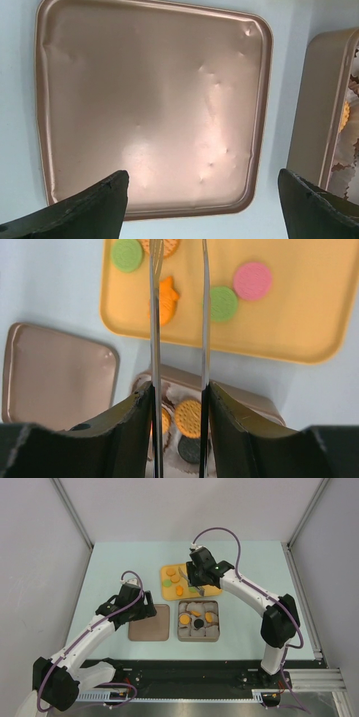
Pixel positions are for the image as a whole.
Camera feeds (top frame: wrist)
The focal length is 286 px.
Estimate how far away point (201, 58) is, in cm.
24.5
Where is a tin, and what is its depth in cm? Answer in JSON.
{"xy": [324, 96], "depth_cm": 24.7}
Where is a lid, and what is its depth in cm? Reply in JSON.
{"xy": [145, 96], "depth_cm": 24.0}
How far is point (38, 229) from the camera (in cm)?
7.4
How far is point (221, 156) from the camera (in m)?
0.27
